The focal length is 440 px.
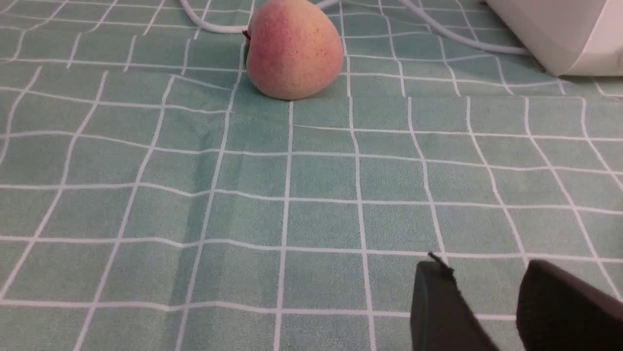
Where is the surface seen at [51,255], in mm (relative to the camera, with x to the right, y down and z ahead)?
(-130, 37, 219)

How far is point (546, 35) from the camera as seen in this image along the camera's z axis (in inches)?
15.35

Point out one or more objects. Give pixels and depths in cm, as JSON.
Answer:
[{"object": "bread machine", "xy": [565, 33], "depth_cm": 37.0}]

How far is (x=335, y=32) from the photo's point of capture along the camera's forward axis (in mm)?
332

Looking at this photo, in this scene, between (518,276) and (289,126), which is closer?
(518,276)

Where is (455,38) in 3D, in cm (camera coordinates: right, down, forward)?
(14.8, -15.0, 46.4)

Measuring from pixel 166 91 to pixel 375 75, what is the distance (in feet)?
0.597

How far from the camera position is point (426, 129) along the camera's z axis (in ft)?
1.159

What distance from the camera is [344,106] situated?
35.5cm

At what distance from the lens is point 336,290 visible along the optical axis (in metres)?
0.233

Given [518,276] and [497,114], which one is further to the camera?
[497,114]

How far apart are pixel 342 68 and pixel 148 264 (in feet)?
0.813

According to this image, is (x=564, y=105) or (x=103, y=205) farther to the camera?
(x=564, y=105)

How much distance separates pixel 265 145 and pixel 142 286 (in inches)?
5.03

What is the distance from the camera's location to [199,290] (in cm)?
21.9

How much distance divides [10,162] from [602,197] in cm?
39.7

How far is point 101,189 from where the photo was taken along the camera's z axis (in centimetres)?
25.3

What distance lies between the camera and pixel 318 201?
0.907ft
